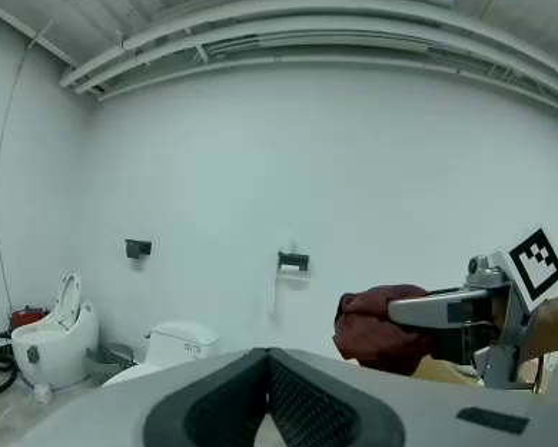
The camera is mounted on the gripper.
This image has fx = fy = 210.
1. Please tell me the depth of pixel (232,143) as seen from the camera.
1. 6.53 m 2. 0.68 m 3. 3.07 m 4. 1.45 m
4. 1.45 m
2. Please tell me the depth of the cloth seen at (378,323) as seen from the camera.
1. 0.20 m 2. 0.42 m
1. 0.20 m
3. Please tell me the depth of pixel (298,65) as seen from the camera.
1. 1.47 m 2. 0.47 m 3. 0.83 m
1. 1.47 m
